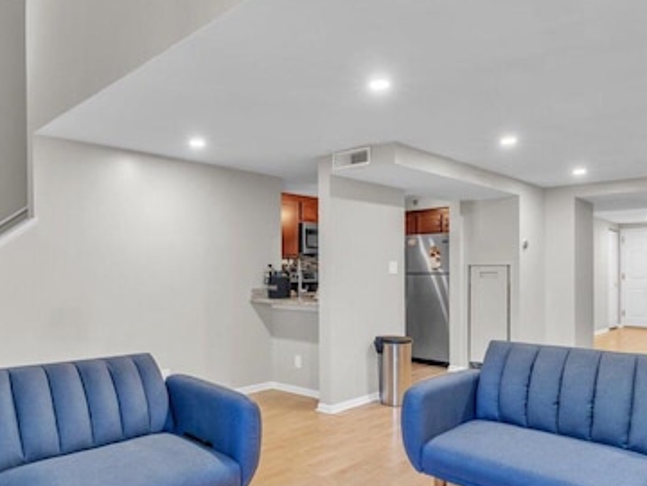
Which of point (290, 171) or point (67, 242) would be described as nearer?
point (67, 242)

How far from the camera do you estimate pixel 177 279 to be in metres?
4.49

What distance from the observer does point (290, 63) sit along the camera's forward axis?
2511 mm

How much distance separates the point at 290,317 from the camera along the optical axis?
515 cm

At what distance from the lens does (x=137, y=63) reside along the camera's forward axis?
2.57m

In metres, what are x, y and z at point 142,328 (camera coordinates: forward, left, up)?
(4.23, 1.58, -0.75)

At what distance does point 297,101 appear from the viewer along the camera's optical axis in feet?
10.1

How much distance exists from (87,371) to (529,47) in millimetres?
2580

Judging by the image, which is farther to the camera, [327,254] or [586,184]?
[586,184]

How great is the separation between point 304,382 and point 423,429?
2.64 metres

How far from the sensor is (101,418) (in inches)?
90.5

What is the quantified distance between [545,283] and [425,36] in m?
5.04

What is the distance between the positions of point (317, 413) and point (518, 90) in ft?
9.77

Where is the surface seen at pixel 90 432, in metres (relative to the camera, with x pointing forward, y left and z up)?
(2.25, 1.10, -0.89)

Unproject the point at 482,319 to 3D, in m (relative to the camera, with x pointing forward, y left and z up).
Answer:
(6.24, -1.94, -0.96)

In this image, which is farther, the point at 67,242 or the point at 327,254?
the point at 327,254

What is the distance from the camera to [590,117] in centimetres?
352

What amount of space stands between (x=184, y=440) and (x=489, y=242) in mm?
4816

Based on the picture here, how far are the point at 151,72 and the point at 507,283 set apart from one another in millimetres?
4801

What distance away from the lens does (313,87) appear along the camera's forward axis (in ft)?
9.30

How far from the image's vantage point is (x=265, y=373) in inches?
205

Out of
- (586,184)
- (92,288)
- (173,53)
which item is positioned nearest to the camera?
(173,53)

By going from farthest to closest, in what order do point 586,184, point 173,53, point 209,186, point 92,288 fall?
point 586,184, point 209,186, point 92,288, point 173,53
